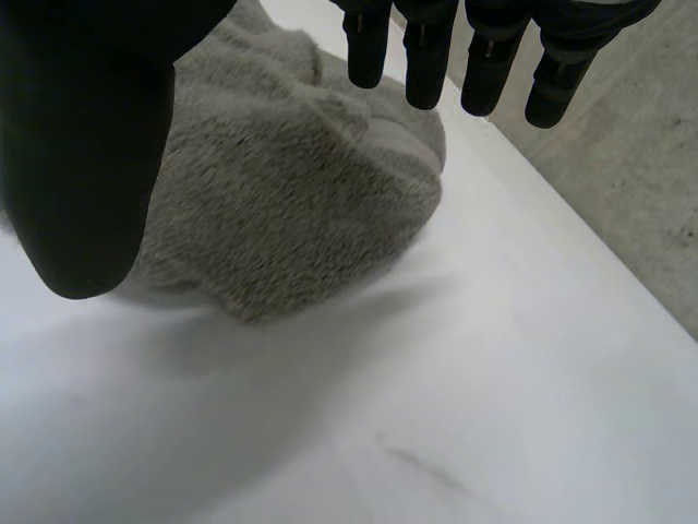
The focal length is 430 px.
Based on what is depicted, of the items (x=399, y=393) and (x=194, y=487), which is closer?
(x=194, y=487)

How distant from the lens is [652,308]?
50.9 centimetres

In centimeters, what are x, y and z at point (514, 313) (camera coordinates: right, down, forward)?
(12.3, 4.0, 31.2)

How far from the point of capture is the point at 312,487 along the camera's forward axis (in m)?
0.16

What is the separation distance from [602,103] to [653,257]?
0.21 metres

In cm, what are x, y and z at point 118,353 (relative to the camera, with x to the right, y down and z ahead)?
(-8.2, 3.4, 15.3)

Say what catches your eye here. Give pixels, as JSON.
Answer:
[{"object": "towel", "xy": [285, 198]}]

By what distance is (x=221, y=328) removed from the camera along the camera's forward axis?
0.18 m

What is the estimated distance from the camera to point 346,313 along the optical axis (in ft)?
0.73

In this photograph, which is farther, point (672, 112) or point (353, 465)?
point (672, 112)

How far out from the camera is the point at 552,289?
0.37 m

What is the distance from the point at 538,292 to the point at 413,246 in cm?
13.3

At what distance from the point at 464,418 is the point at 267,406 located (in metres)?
0.11

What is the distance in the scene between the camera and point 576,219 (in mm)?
572

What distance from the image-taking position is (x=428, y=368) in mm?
229

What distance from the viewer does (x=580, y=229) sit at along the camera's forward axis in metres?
0.55

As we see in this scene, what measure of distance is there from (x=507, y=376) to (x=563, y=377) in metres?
0.06
